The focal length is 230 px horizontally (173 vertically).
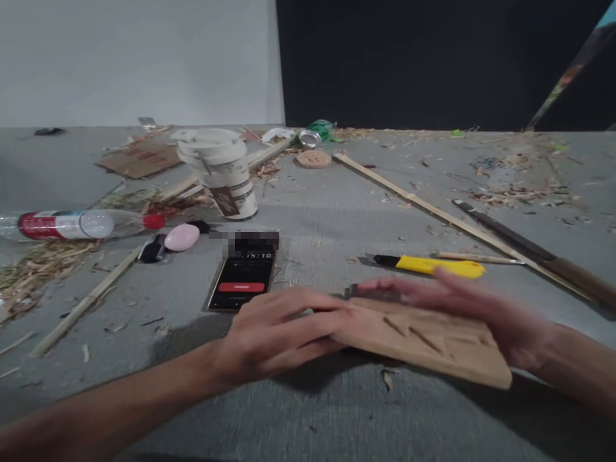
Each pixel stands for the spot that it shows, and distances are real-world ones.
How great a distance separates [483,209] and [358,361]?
1.381 feet

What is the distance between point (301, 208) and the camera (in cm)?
45.9

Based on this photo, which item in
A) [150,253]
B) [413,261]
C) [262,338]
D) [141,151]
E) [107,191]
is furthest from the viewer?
[141,151]

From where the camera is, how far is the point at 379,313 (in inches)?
7.89

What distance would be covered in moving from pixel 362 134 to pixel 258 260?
24.60 inches

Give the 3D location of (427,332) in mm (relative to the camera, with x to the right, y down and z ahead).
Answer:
(93, 104, 177)

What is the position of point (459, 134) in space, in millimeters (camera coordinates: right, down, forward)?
(455, -382, 698)

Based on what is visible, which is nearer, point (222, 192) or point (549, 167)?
point (222, 192)

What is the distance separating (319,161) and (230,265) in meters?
0.400

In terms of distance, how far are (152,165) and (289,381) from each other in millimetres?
657

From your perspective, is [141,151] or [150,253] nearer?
[150,253]

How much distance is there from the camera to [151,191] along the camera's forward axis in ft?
1.680

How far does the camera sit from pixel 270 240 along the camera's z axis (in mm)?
396

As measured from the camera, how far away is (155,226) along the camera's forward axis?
396 mm

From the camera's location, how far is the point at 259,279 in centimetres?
32.9

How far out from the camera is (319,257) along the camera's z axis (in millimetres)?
369

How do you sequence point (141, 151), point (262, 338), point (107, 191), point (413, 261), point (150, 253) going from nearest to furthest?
point (262, 338) → point (413, 261) → point (150, 253) → point (107, 191) → point (141, 151)

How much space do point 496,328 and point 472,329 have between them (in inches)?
1.04

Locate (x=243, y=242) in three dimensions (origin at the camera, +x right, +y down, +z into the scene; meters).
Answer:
(-0.109, 0.026, 0.399)

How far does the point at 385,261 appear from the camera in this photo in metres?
0.355

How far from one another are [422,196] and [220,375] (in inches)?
19.18

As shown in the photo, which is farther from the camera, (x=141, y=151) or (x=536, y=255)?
(x=141, y=151)

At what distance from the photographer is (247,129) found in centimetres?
74.3
